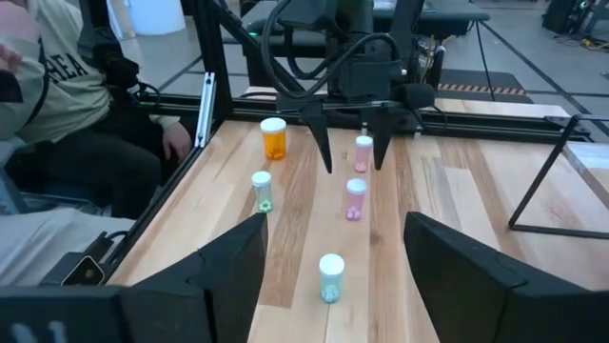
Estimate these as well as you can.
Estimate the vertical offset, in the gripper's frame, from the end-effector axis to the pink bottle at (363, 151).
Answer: 9.4 cm down
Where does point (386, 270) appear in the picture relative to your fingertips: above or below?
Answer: below
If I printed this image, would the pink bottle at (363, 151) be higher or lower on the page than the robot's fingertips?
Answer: higher
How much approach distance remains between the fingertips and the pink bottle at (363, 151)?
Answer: ~40.0 cm
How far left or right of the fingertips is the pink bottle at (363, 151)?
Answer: 7.9 cm to the right
